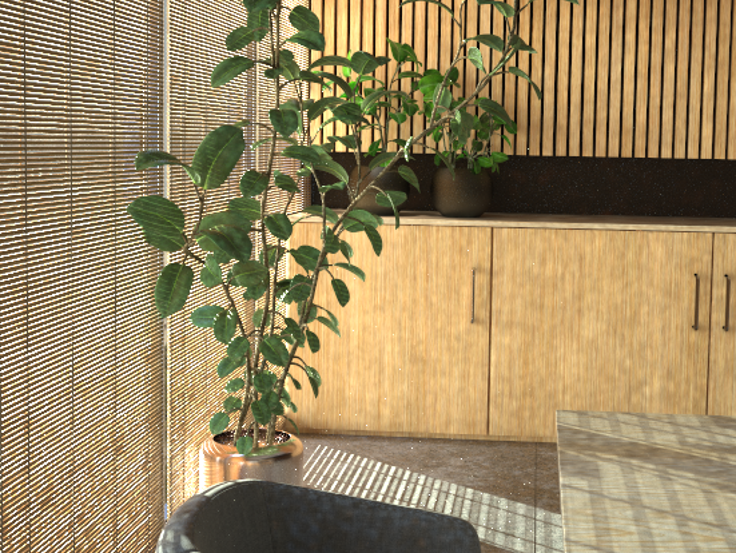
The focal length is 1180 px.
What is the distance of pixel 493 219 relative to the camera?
6.77 meters

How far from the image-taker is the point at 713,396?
260 inches

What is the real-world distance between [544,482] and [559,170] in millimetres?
2226

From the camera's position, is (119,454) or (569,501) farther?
(119,454)

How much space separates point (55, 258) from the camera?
360cm

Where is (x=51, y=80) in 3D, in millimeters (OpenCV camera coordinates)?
(-924, -574, 3522)

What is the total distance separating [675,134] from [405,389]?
225 cm

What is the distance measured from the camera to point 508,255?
6.67 m

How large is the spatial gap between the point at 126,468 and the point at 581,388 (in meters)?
3.18

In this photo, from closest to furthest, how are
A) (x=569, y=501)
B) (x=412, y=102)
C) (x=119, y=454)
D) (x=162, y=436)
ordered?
(x=569, y=501) → (x=119, y=454) → (x=162, y=436) → (x=412, y=102)

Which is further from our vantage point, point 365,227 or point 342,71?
point 342,71

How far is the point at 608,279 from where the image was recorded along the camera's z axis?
21.7 ft

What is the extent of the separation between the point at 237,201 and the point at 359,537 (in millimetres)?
3023

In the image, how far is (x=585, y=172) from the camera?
7354mm

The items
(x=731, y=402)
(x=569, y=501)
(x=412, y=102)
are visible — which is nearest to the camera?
(x=569, y=501)

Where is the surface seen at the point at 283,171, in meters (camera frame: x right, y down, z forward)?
(-0.47, -0.59, 6.72)

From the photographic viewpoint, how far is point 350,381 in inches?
271

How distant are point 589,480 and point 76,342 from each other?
178 centimetres

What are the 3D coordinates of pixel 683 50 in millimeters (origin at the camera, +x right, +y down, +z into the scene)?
(1898, -1363, 6991)

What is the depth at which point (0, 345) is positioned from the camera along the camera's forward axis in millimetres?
3256

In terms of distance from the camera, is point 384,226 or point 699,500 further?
point 384,226

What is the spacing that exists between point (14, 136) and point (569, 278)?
3974 millimetres

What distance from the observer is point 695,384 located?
21.7 ft
